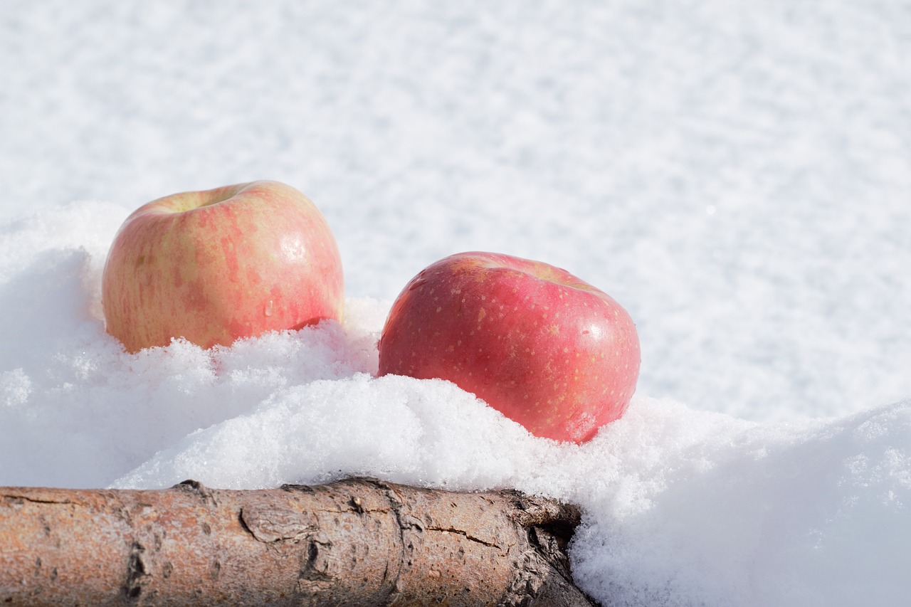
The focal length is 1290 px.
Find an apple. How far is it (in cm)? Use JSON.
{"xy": [517, 341], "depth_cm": 39.8}
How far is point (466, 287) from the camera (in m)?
0.409
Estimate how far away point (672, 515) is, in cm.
38.0
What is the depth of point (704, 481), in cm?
38.6
